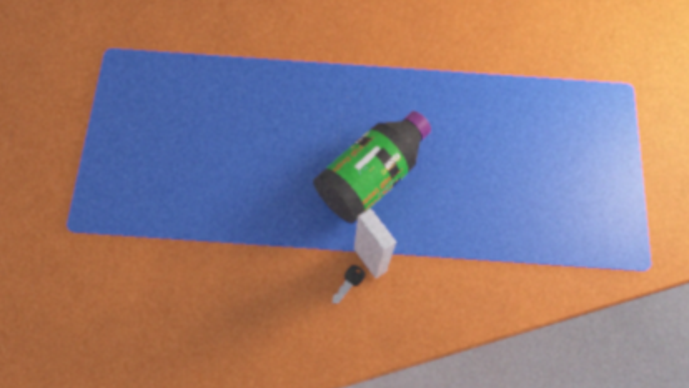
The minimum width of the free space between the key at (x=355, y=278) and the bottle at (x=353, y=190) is 4.1cm.
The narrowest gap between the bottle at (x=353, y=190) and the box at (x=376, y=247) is 1.6cm.
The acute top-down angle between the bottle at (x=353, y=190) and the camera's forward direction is 41 degrees.
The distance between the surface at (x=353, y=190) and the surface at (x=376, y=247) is 7.2cm.
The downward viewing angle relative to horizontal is 67 degrees.
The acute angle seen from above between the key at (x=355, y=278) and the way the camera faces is 34 degrees.
